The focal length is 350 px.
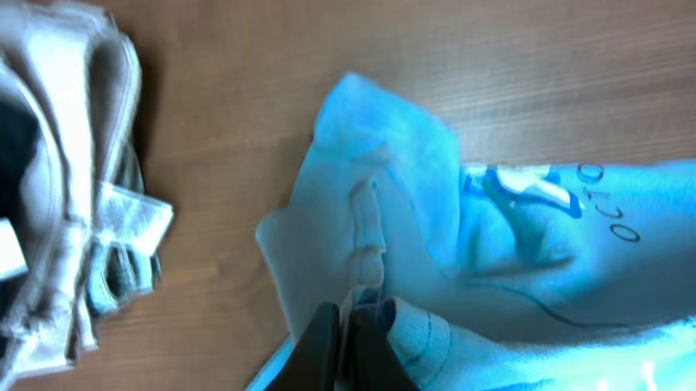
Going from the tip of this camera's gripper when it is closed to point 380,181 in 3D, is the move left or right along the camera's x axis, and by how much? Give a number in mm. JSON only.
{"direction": "right", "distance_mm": 23}

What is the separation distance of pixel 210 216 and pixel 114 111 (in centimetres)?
10.0

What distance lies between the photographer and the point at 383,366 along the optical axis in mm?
62

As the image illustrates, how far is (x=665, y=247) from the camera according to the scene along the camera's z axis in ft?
0.754

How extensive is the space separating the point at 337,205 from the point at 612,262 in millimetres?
188

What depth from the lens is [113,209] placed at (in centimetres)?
23.8

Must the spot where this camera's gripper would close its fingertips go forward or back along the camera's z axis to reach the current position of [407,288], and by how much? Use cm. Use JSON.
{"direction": "forward", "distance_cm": 14.1}

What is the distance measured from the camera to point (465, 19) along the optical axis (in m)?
0.251

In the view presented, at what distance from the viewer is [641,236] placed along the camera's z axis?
234 millimetres

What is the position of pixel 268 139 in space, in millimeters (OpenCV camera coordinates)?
(-63, -44, 274)

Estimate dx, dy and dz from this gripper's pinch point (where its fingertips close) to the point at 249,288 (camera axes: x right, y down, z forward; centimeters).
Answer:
(-7.9, 4.0, 19.0)

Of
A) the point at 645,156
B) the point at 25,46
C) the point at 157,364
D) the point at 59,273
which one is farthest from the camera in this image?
the point at 157,364

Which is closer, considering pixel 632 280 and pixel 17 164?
pixel 17 164

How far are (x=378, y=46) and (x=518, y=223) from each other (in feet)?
0.530

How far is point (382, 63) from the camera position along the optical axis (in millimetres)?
259

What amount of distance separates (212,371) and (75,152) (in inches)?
7.87

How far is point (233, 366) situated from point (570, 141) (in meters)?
0.315

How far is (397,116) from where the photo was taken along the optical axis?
0.255 meters

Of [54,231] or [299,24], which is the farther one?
[299,24]

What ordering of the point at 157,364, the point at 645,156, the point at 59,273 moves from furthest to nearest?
the point at 157,364
the point at 645,156
the point at 59,273

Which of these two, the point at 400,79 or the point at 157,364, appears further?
the point at 157,364

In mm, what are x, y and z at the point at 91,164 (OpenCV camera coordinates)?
(-159, -20, 216)

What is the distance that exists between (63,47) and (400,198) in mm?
220

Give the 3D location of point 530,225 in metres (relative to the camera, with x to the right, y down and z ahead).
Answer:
(0.125, 0.020, 0.243)

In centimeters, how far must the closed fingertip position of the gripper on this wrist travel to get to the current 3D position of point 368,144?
17.4

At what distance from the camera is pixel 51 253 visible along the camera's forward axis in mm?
216

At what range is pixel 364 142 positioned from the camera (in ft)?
0.833
